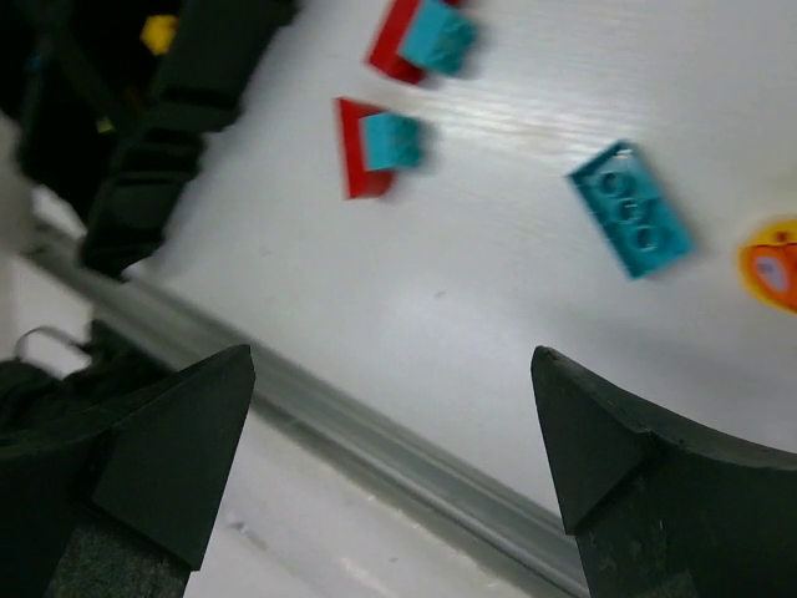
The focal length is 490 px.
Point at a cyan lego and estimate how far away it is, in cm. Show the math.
Location: (645, 233)
Endpoints: (597, 156), (665, 264)
Size in pixels = sqrt((665 - 597)^2 + (264 - 156)^2) = 128 px
Real size: about 6.3 cm
Distance = focal length * real size / size in pixels = 490 * 6.3 / 128 = 24.1 cm
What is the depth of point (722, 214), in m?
0.235
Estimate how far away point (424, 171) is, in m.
0.315
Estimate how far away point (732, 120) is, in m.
0.226
